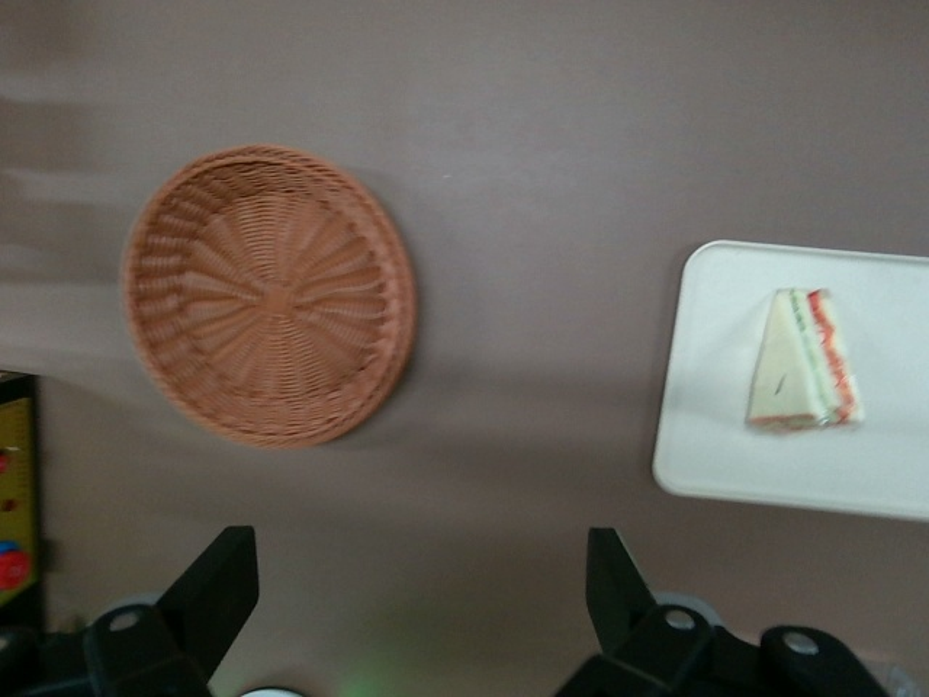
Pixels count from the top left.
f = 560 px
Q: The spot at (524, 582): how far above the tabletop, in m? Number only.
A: 0.000
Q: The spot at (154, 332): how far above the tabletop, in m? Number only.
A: 0.040
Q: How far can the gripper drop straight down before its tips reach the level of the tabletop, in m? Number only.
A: 0.431
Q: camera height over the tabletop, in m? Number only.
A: 0.580
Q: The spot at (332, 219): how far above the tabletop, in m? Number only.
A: 0.016
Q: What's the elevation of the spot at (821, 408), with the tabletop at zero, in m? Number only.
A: 0.104
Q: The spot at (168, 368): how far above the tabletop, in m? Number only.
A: 0.042
